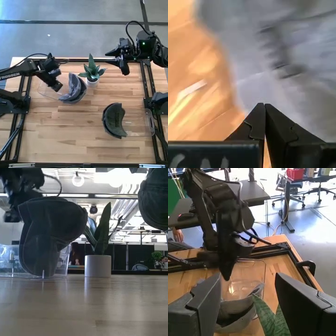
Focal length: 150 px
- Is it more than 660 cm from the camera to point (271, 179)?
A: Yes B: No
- B
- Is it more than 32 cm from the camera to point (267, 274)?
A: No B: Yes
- B
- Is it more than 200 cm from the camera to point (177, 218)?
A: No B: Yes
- A
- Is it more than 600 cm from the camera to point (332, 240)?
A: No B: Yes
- A
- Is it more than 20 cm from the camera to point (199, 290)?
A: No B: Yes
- A
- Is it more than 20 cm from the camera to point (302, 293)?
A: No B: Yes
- A
